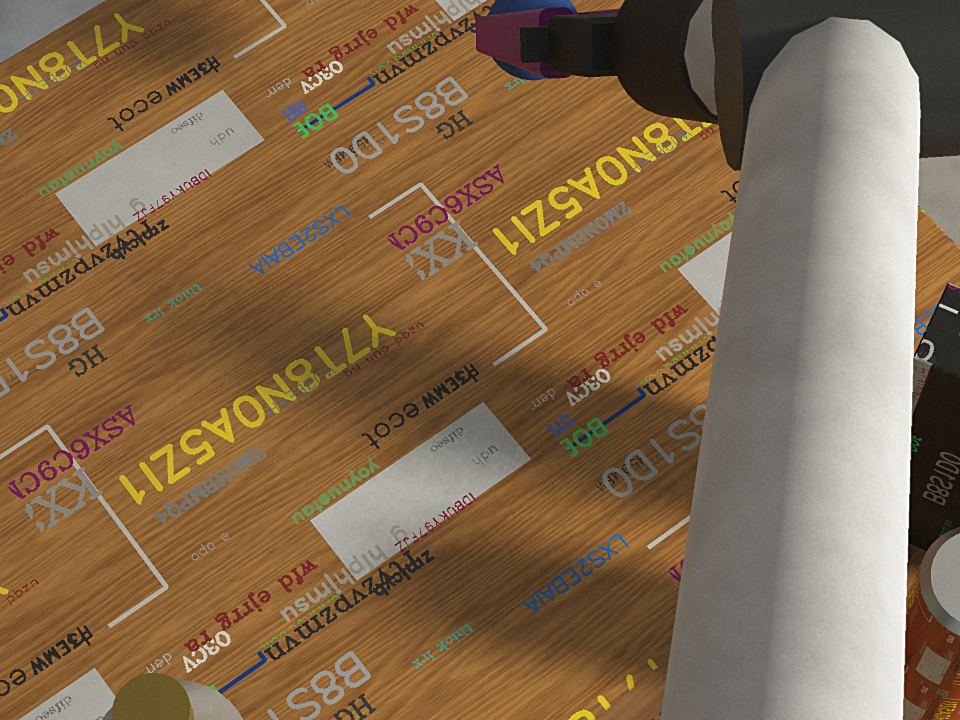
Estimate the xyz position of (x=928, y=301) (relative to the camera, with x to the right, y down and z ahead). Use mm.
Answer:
(229, -30, 1223)

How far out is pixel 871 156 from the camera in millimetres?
779

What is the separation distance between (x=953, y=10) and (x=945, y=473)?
0.960 feet

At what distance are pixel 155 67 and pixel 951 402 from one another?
1.611 ft

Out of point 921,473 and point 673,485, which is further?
point 673,485

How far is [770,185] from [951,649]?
0.33 m

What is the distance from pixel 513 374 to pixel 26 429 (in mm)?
245

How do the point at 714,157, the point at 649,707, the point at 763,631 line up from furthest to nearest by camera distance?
the point at 714,157 > the point at 649,707 > the point at 763,631

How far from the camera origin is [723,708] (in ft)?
1.87

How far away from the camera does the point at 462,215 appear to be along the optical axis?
4.090 feet

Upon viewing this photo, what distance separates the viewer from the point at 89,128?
4.170ft

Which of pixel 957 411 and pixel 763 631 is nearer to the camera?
pixel 763 631

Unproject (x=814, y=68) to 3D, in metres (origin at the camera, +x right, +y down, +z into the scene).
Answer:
(0.115, -0.100, 0.825)

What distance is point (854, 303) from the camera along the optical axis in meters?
0.71

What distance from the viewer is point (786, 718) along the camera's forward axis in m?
0.56

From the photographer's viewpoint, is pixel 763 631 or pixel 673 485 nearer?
pixel 763 631

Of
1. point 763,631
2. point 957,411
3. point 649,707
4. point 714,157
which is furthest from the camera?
point 714,157

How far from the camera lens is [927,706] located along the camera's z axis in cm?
108.9

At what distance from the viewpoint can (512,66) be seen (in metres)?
1.16

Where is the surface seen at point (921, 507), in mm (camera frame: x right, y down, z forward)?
(207, 69, 1124)

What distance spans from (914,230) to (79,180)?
596mm

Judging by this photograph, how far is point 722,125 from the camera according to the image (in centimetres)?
91.2

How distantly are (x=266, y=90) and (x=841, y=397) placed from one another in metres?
0.67
